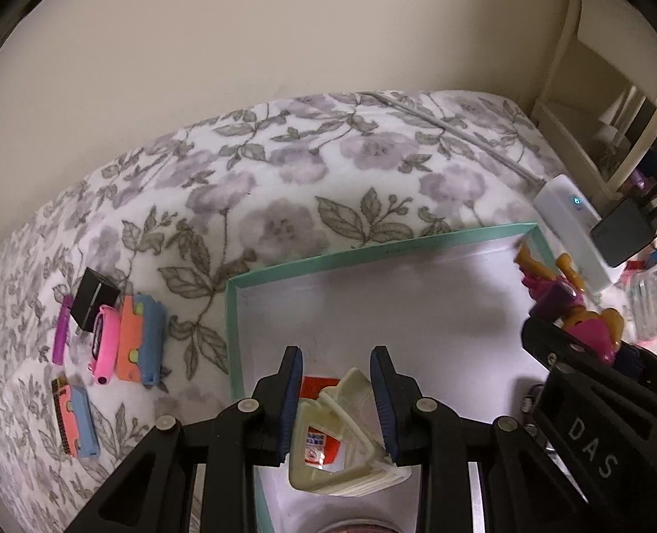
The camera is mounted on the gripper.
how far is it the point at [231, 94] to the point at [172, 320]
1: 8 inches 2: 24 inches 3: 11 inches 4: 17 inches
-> 3
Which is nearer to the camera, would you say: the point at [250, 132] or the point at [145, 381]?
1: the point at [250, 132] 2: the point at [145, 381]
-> 2
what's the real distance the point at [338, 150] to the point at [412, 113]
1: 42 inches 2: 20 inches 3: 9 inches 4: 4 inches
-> 4
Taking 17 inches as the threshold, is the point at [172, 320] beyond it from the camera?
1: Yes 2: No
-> 2
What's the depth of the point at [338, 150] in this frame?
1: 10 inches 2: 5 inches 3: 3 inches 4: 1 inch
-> 1
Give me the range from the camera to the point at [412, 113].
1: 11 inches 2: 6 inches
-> 1
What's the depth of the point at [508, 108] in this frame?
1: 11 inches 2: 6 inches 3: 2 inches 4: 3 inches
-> 1
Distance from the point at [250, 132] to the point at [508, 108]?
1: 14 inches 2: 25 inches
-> 1
